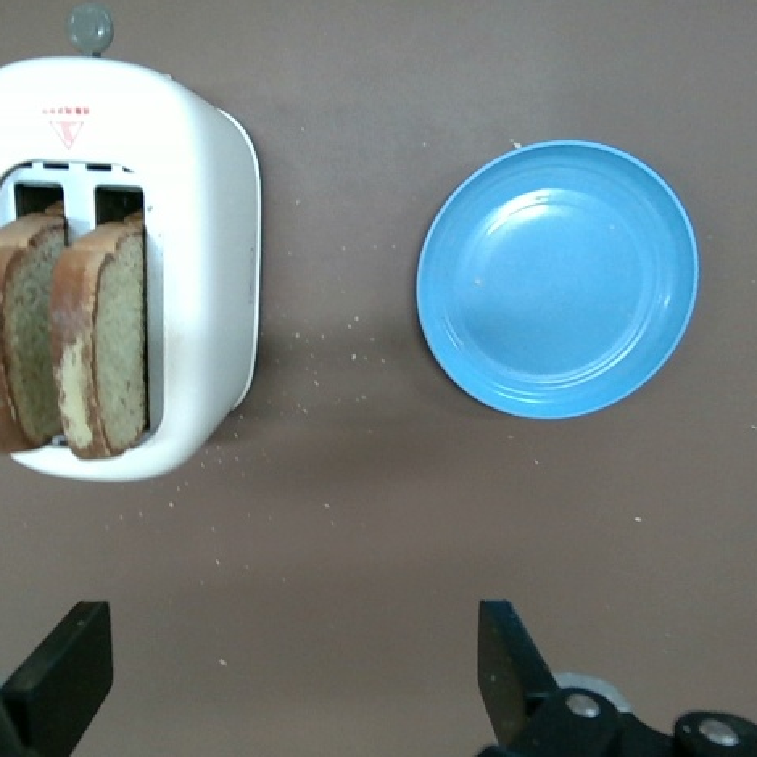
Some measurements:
I'm trying to figure out the layout here. Is the blue plate near 558,277 on the left or the right of the bread slice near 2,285 in the photo?
=> right
Is the blue plate near 558,277 less than 4in wide from edge to edge?
=> no
Relative to the bread slice, is the blue plate near 558,277 closer to or farther from the camera?
=> farther
